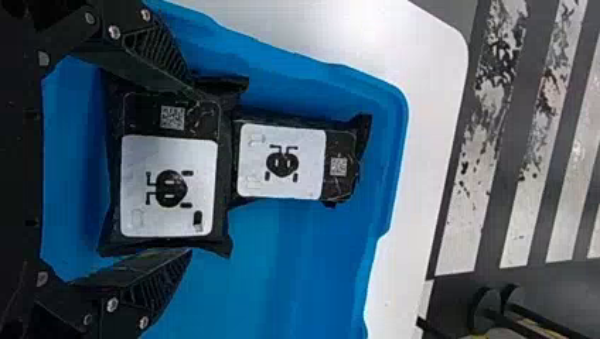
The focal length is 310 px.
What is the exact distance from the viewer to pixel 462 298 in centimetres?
191.7

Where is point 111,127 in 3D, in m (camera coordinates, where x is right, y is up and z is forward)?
(-0.111, 0.024, 0.178)

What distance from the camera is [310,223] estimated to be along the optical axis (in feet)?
0.98

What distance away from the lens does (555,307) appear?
8.978ft

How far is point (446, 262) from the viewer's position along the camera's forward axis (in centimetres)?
176.4

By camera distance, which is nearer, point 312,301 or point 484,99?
point 312,301

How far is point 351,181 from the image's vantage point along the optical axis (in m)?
0.25

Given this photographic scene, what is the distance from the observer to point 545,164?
2.23 meters

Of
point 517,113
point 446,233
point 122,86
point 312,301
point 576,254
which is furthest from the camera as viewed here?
point 576,254

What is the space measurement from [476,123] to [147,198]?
1892mm

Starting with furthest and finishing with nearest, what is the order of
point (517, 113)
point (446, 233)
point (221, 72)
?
point (517, 113) > point (446, 233) > point (221, 72)

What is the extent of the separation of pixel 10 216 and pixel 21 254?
0.01m

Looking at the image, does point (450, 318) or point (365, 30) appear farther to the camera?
point (450, 318)

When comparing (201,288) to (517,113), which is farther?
(517,113)

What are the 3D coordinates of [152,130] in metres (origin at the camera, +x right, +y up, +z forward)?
(-0.088, 0.023, 0.182)

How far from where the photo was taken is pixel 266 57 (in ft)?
0.62

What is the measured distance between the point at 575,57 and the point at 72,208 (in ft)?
10.07

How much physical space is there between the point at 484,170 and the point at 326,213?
6.168 feet

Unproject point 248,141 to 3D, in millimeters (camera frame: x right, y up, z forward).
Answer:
(-37, 19, 216)

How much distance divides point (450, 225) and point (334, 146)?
5.708 ft

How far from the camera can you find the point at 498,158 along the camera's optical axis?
189.4 centimetres

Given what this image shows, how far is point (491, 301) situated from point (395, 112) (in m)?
2.38

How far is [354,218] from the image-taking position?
0.865 ft
